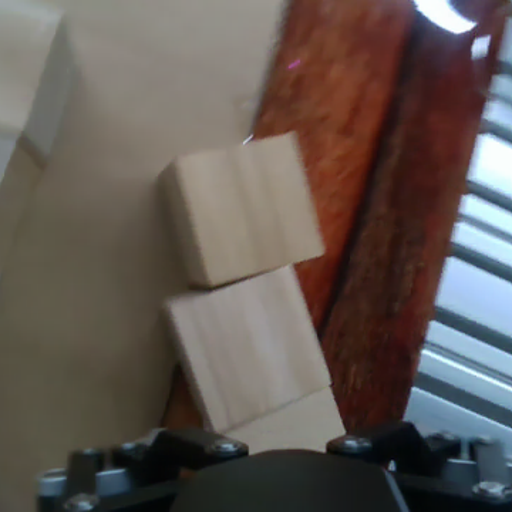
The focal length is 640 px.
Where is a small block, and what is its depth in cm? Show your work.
Position in the image: (245, 334)
Endpoints: (185, 369), (312, 327)
Size in the image = √((312 - 185)² + (369 - 327)²) = 134 px
Real size ≈ 5.5 cm
Distance = focal length · real size / size in the image = 640 · 5.5 / 134 = 26.3 cm
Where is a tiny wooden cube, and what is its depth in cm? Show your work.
Position in the image: (235, 189)
Endpoints: (224, 148), (259, 273)
Size in the image = √((259 - 224)² + (273 - 148)²) = 130 px
Real size ≈ 5.4 cm
Distance = focal length · real size / size in the image = 640 · 5.4 / 130 = 26.6 cm
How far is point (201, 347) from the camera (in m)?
0.26
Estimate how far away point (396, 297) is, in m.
0.34
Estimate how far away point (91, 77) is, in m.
0.32
